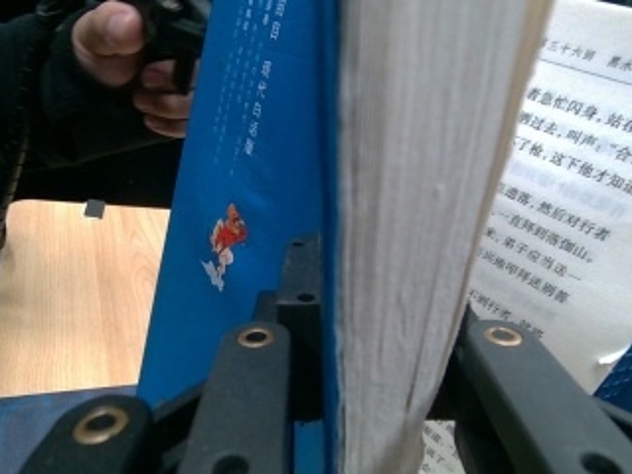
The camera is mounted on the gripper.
Find the raised book. Give the pixel, then the depth in cm.
Answer:
(395, 178), 5.4cm
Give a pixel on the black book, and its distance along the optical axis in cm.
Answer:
No black book in this image
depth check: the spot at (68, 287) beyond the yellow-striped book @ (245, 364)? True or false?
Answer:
Can't see any yellow-striped book
